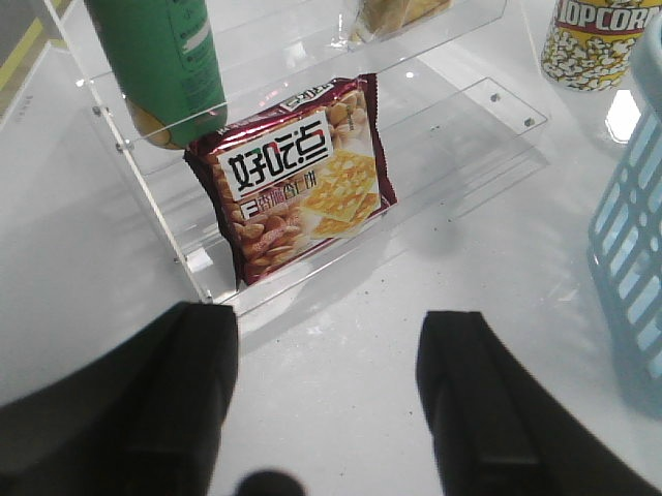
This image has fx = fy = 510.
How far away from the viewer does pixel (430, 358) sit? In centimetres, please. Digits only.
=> 10.2
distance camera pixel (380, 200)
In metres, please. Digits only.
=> 0.414
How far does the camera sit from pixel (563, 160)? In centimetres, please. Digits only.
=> 48.2
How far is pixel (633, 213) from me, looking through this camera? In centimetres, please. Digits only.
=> 33.8
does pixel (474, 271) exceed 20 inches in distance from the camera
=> no
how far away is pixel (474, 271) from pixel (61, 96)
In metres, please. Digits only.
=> 0.460
